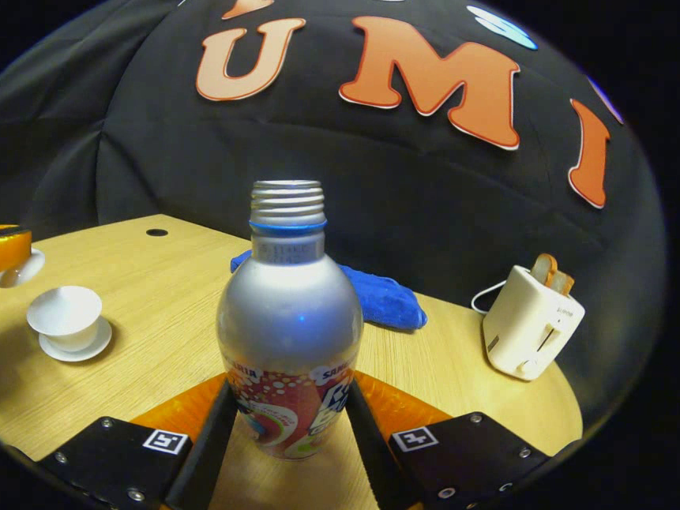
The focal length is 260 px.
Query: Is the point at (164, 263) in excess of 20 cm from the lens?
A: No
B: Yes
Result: B
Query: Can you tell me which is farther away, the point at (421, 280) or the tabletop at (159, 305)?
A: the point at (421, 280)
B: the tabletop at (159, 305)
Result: A
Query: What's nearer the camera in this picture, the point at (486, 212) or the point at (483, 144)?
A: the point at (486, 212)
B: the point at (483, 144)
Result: B
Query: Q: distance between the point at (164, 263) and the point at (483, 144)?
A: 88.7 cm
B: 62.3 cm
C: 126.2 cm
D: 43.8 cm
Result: B
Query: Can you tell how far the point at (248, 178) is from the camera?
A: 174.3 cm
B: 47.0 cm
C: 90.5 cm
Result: B
